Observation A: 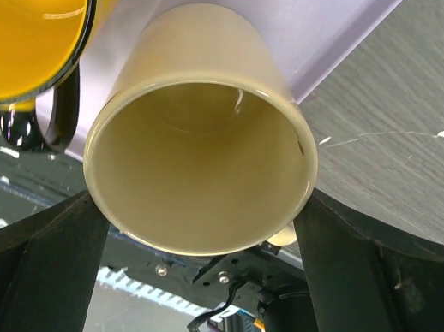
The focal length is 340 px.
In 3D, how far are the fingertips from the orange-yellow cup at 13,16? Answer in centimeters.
around 11.8 centimetres
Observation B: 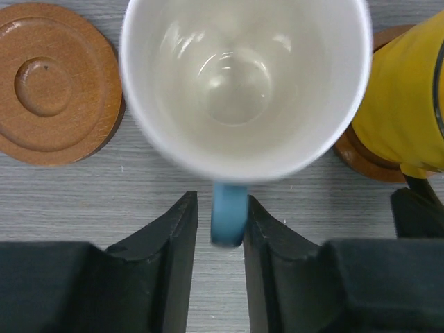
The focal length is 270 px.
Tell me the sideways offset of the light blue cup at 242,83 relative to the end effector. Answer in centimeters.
right: 1.4 centimetres
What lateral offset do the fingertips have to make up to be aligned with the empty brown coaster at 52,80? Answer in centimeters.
left: 11.8 centimetres
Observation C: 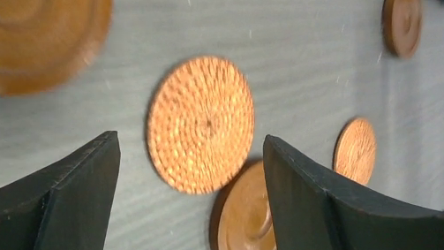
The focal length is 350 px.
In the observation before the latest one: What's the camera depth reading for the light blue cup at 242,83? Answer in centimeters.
around 15.1 centimetres
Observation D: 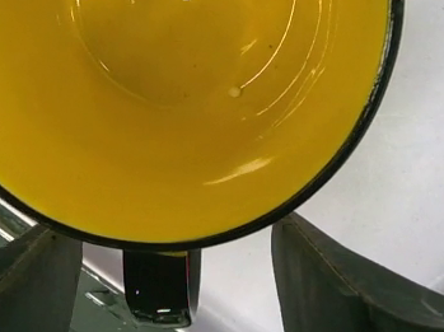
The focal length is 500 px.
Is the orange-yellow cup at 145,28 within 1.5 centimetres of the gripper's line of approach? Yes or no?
no
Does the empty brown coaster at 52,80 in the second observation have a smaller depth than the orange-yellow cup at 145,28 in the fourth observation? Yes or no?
no
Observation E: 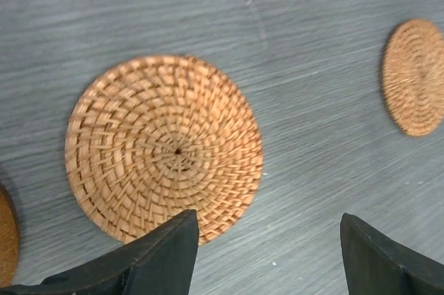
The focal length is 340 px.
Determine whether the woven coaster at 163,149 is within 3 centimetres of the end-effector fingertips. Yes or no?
no
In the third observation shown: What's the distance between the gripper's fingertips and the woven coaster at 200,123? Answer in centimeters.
around 11.6 centimetres
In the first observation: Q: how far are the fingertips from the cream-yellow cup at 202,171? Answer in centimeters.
around 2.3 centimetres
